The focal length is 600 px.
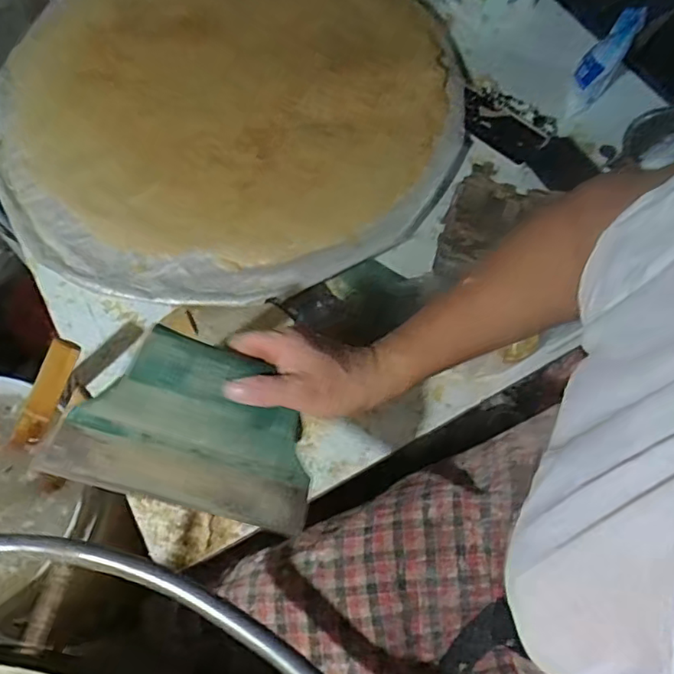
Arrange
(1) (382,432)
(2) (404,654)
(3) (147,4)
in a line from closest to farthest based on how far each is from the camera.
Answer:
1. (2) (404,654)
2. (1) (382,432)
3. (3) (147,4)

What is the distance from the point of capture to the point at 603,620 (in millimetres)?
298

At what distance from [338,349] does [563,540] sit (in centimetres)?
20.7

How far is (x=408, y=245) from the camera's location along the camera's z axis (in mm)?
806

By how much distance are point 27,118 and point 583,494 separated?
2.976 feet

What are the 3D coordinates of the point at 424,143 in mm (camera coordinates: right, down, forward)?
(120, -267, 836)

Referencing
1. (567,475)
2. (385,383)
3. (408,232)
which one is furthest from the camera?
(408,232)

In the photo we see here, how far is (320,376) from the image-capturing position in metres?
0.442

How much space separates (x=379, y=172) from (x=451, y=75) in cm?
21.4

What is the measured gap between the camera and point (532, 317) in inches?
18.73

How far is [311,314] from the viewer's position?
2.525 feet

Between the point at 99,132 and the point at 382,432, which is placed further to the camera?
the point at 99,132

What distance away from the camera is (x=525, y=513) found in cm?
34.4

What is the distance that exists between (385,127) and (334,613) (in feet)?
2.039

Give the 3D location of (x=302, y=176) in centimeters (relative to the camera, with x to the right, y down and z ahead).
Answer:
(-4.8, -22.1, 82.8)

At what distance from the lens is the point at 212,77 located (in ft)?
2.867

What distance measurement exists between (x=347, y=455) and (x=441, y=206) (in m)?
0.365

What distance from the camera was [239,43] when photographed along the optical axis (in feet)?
2.851

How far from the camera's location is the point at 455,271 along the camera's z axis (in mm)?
755

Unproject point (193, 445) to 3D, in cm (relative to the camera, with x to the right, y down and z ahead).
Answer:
(-10.8, 8.2, 44.7)

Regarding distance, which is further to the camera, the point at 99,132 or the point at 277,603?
the point at 99,132

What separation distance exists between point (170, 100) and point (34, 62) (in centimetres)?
24.0

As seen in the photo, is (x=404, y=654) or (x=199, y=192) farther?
(x=199, y=192)
